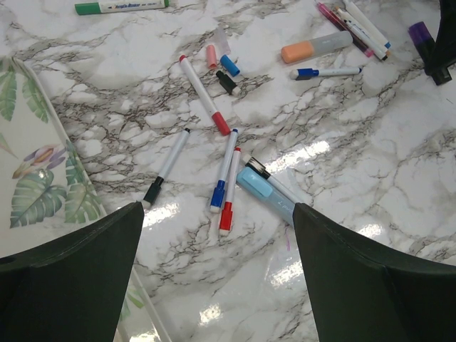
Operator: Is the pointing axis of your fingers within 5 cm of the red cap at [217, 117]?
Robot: No.
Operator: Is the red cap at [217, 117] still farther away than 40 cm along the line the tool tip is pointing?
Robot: No.
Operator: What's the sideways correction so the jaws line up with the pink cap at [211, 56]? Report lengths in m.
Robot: For the pink cap at [211, 56]: 0.019 m to the left.
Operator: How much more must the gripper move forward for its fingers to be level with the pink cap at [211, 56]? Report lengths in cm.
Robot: 28.5 cm ahead.
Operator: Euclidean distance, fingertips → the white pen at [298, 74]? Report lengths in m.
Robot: Approximately 0.304 m.
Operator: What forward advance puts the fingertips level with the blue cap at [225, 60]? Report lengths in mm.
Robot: About 280 mm along the axis.
